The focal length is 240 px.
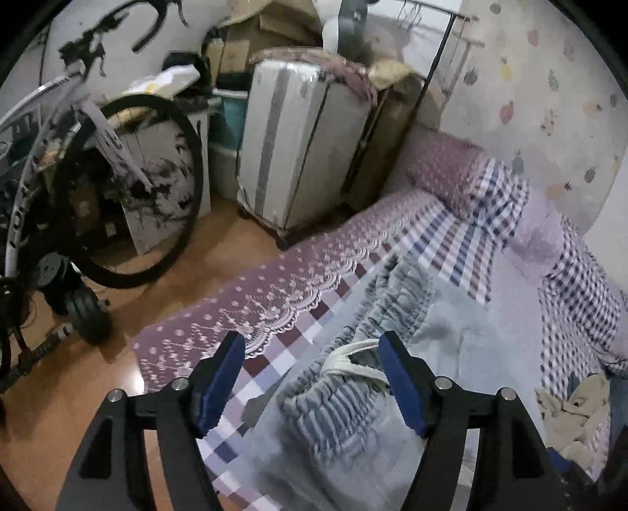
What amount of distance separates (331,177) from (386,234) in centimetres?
68.8

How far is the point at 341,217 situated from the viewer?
1288 millimetres

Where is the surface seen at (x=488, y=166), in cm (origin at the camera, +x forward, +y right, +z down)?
(64.9, 66.2, -39.1)

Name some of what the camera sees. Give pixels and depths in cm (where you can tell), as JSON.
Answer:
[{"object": "wrapped suitcase", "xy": [298, 146], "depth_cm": 76.5}, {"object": "drawstring knot", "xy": [342, 362]}, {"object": "gathered elastic waistband", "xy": [343, 407], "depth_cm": 18.1}, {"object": "bicycle", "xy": [117, 189], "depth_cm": 65.1}]

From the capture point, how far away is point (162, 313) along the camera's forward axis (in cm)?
79.6

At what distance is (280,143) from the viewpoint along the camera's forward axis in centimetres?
80.1

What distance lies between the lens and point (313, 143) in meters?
0.775

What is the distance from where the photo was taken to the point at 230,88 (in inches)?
31.29

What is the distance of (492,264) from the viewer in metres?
0.534

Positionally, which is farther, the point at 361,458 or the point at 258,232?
the point at 258,232

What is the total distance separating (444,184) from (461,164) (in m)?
0.128

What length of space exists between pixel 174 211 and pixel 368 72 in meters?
1.018

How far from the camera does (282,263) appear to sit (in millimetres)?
312

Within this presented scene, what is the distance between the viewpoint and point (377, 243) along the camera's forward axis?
0.398 metres

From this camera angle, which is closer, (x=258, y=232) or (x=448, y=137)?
(x=448, y=137)

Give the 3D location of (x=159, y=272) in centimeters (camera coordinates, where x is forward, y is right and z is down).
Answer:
(86.9, -62.1, -0.1)

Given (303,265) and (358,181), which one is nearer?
(303,265)

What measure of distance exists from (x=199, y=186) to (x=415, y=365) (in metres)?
1.132
